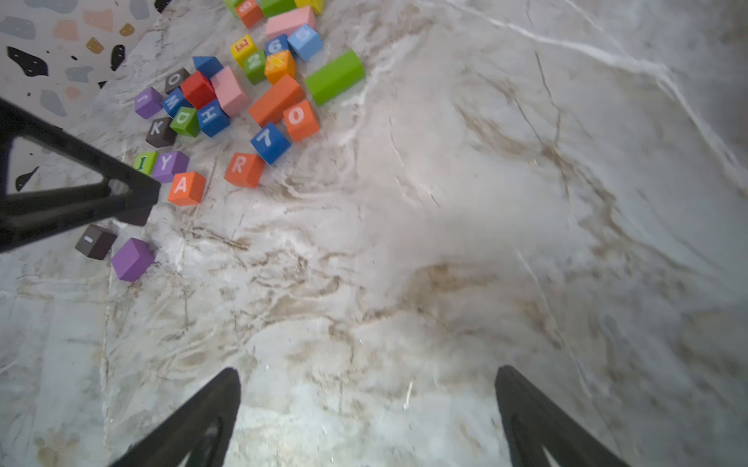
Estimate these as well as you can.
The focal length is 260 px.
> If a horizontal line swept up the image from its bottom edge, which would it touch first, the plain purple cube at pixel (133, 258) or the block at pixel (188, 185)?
The plain purple cube
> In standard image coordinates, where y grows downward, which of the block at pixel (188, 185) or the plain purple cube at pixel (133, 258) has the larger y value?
The plain purple cube
